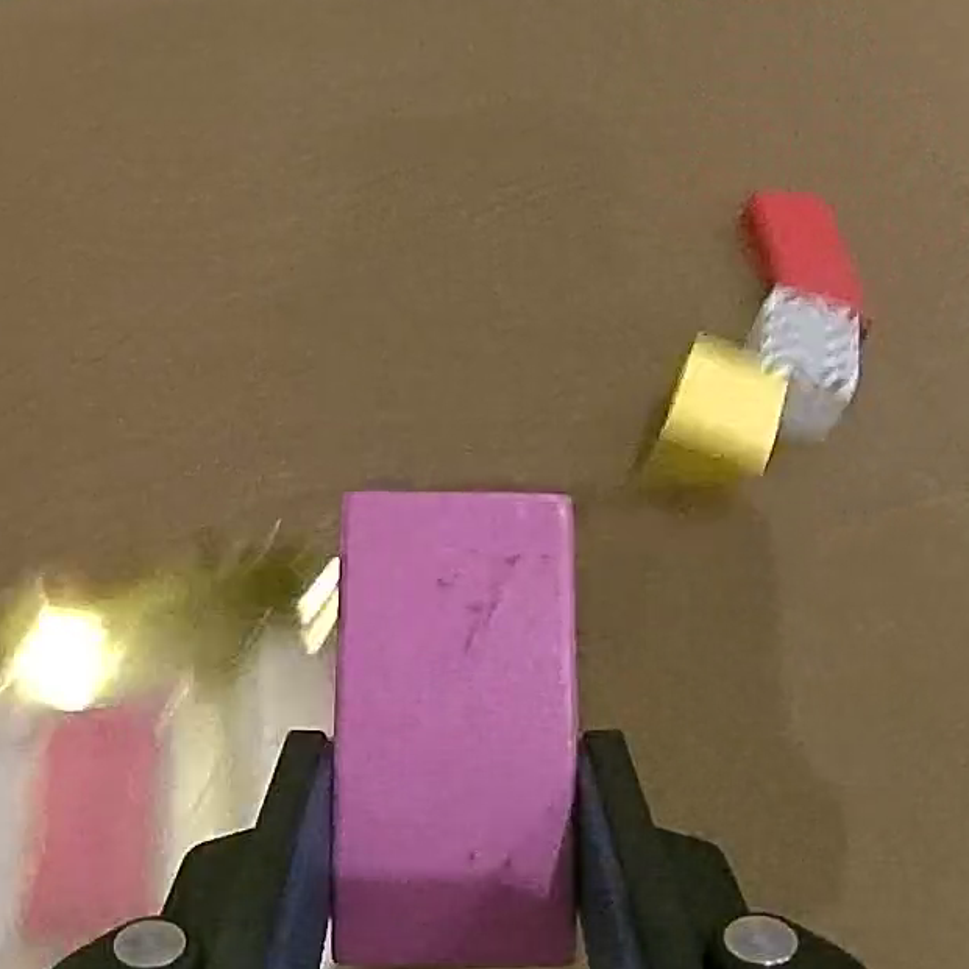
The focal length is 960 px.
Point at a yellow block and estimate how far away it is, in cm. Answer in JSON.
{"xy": [727, 403], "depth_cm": 24.9}
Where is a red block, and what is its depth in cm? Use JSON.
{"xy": [796, 241], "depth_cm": 30.4}
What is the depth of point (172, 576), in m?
0.259
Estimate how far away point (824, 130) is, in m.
0.360
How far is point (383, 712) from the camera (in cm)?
11.3
